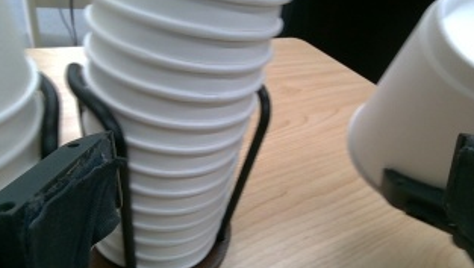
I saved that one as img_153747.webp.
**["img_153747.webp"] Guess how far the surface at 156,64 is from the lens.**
About 12.6 centimeters.

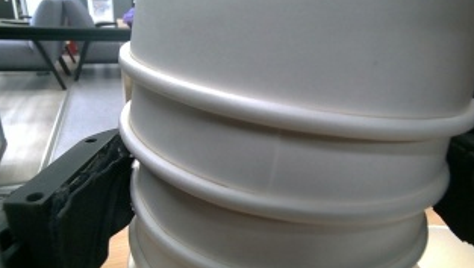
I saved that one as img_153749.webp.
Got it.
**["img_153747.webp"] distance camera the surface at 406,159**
17.0 centimeters or so.

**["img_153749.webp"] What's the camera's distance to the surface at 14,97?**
270.5 centimeters, roughly.

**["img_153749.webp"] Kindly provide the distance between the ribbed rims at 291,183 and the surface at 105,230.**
Close to 5.0 centimeters.

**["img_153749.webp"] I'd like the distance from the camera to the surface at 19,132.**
Approximately 212.1 centimeters.

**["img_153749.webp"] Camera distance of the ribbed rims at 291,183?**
I'd estimate 5.5 centimeters.

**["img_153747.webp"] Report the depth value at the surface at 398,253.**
It's about 27.3 centimeters away.

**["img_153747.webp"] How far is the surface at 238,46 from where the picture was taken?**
13.2 centimeters, roughly.

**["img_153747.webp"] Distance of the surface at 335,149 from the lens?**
Approximately 38.5 centimeters.

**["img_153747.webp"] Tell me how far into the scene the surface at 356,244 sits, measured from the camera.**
The camera is 27.3 centimeters from the surface at 356,244.

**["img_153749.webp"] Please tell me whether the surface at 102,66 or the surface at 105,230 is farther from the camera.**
It would be the surface at 102,66.

